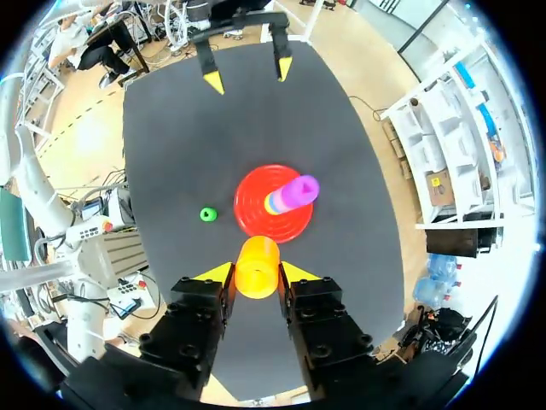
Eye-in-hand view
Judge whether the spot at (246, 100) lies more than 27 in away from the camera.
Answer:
no
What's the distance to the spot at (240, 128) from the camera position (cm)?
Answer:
40.6 cm
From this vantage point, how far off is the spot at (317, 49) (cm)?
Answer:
130.0 cm
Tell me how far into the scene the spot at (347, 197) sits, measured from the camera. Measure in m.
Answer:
0.414 m
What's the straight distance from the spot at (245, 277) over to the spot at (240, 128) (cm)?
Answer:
38.1 cm
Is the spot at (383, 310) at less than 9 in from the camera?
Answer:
no
